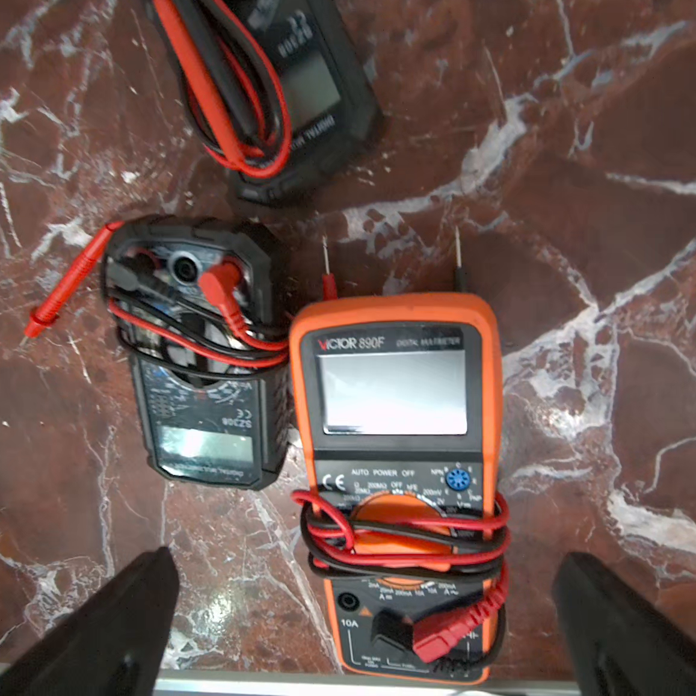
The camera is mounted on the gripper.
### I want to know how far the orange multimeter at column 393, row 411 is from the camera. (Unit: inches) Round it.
6 in.

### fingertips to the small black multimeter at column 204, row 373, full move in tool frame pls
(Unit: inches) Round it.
Left: 3 in, up: 0 in and forward: 3 in.

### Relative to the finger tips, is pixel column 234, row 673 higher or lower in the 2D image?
Lower.

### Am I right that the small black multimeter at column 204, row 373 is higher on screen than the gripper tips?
Yes.

